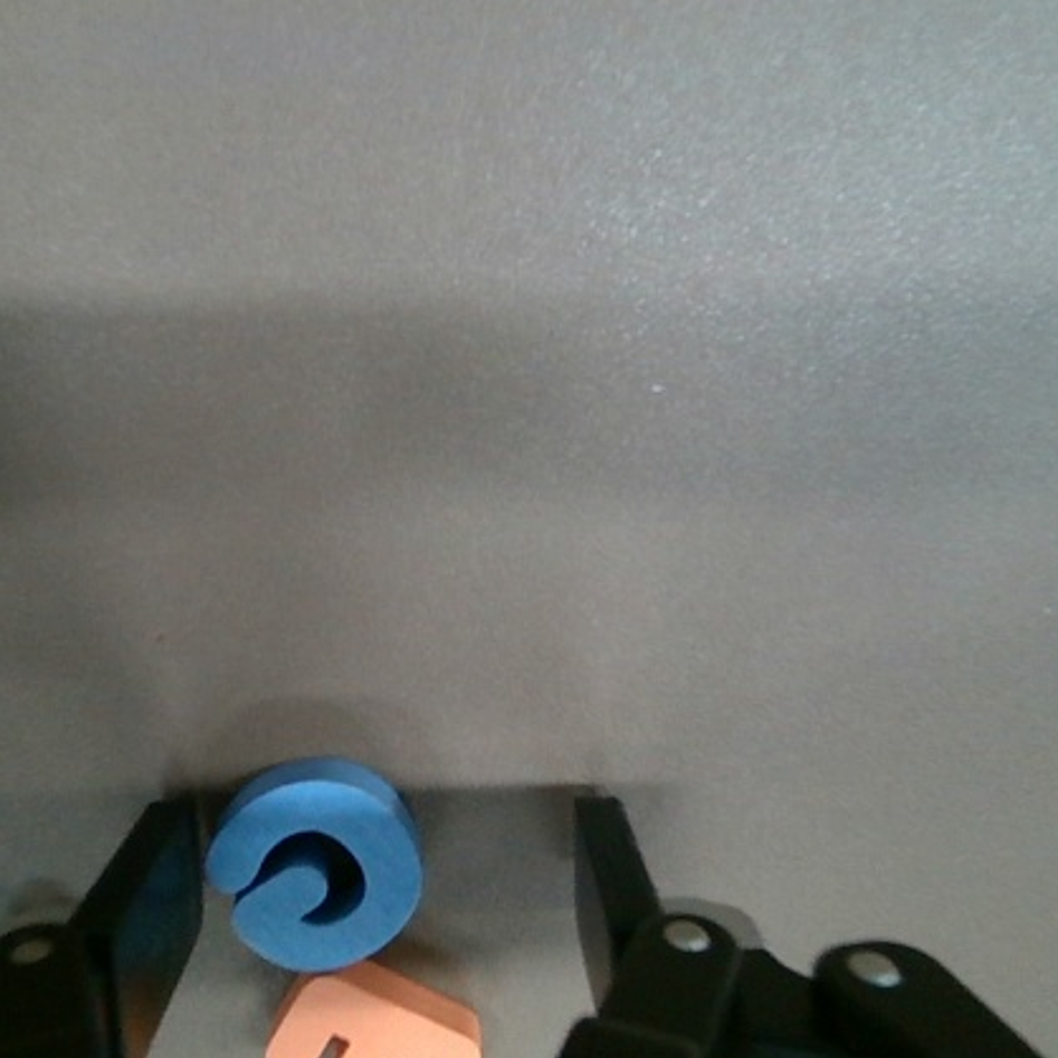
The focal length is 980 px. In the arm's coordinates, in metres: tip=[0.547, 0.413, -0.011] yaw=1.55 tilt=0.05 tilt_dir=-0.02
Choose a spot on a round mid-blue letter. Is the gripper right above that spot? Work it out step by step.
Round mid-blue letter: pixel (315, 859)
Going straight down, the gripper lands at: (384, 841)
Gap right in the picture ≈ -0.009 m
Gap up in the picture ≈ 0.005 m
Picture right, in the arm's axes = (cos(yaw), sin(yaw)) = (cos(1.55), sin(1.55)) = (0.021, 1.000)
Picture up, in the arm's axes = (-sin(yaw), cos(yaw)) = (-1.000, 0.021)
Move = gap right × picture right + gap up × picture up = -0.009 × (0.021, 1.000) + 0.005 × (-1.000, 0.021) = (-0.005, -0.009) m
Goal = tip + move = (0.547, 0.413) + (-0.005, -0.009) = (0.542, 0.404) m
Length of the move = √((-0.005)² + (-0.009)²) = 0.010 m
Lined up (within 0.02 m)? 0.010 < 0.02, so yes
